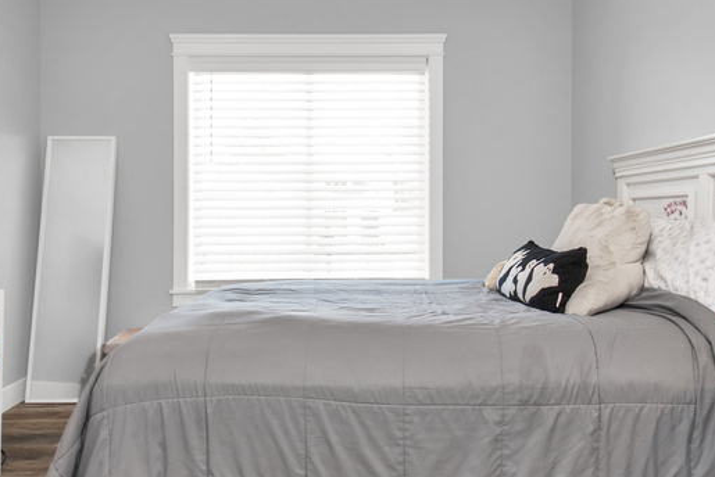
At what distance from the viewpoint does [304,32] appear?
412cm

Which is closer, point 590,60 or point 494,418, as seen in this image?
point 494,418

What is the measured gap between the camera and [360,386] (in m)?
1.80

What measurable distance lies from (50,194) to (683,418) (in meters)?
3.54

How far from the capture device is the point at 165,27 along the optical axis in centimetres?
413

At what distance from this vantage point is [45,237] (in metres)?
4.02

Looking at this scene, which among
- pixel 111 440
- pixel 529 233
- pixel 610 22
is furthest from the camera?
pixel 529 233

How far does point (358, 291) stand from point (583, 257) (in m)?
0.97

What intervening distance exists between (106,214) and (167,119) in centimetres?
66

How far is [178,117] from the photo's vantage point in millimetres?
4137

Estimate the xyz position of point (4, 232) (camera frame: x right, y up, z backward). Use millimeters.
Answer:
(-1875, 40, -3729)

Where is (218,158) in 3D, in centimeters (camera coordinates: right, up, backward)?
(-84, 49, -420)

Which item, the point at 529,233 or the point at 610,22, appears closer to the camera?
the point at 610,22

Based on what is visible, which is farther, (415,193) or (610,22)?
(415,193)

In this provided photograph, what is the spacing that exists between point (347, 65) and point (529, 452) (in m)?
2.88

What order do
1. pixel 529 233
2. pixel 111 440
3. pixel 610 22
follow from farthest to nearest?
pixel 529 233 > pixel 610 22 > pixel 111 440

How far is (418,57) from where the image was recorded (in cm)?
413

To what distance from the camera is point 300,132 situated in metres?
4.19

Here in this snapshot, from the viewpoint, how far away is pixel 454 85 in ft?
13.6

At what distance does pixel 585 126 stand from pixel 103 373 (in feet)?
10.1

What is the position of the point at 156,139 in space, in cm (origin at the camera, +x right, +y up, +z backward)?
(-121, 60, -417)

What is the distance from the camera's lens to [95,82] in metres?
4.15

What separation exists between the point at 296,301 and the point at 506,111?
7.38 feet
